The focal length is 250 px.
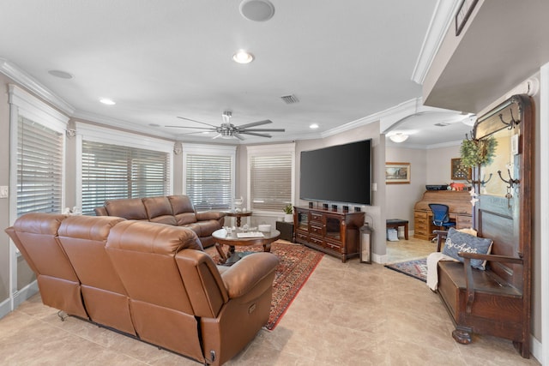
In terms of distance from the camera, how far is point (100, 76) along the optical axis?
8.84 feet

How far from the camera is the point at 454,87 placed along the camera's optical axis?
218 centimetres

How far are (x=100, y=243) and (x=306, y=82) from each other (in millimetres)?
2483

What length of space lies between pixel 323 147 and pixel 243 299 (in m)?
3.89

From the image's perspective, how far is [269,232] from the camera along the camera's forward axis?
3.75 meters

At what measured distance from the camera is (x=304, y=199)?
548 centimetres

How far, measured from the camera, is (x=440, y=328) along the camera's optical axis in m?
2.29

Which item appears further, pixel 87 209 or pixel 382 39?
pixel 87 209

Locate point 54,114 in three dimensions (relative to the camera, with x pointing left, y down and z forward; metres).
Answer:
(3.00, -0.94, 3.36)

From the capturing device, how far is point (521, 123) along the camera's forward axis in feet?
6.55

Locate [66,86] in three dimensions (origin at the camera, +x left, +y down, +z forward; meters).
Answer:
(2.50, -1.17, 2.96)

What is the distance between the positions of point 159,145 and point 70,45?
343cm

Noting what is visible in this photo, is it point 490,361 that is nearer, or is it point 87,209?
point 490,361

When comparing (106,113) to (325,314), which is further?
(106,113)

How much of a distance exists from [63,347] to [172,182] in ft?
13.3

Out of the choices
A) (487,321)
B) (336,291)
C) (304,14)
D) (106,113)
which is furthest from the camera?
(106,113)

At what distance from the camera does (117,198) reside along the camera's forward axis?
4.68 m

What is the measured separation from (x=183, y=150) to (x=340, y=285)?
458 centimetres

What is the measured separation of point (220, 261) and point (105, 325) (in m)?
1.86

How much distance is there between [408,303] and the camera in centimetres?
276

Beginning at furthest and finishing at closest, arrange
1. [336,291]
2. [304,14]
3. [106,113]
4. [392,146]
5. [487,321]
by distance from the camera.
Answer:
[392,146]
[106,113]
[336,291]
[487,321]
[304,14]

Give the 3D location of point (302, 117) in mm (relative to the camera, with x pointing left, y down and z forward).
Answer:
(-478, -1133, 4223)

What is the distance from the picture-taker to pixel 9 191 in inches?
98.4
